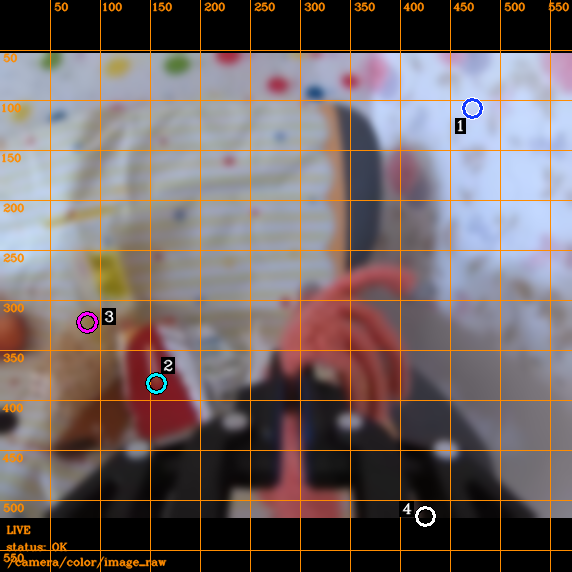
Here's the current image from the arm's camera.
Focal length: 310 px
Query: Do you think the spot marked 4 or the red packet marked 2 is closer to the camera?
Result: spot marked 4
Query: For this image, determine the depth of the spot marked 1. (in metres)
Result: 0.428
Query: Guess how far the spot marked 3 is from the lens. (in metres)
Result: 0.316
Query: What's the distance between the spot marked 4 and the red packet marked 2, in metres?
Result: 0.305
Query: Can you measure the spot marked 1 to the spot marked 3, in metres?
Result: 0.697
